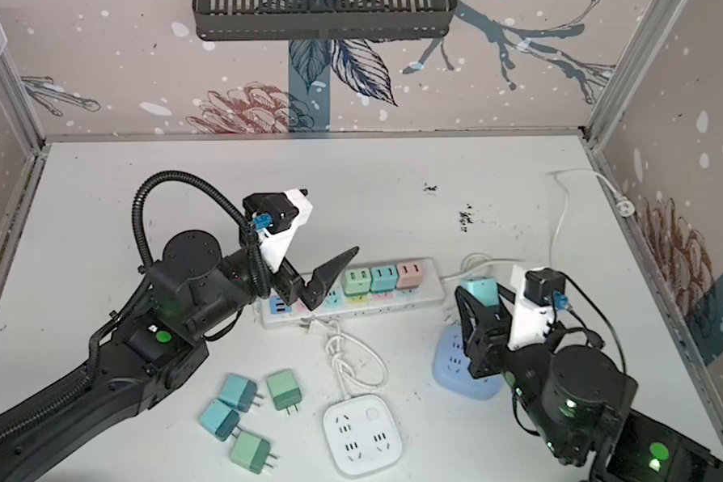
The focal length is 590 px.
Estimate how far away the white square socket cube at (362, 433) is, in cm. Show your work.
Opposite edges: (326, 443), (399, 423)
Actual size ~ 10.7 cm
Size in the image = sqrt((399 - 326)**2 + (443 - 423)**2) = 76 px
Depth = focal length * actual size / size in the image = 590 * 10.7 / 76 = 83.1 cm
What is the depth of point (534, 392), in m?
0.607
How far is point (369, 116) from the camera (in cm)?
124.8
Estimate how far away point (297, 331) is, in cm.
94.3
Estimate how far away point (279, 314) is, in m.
0.935
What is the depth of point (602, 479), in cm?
53.6
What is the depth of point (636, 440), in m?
0.548
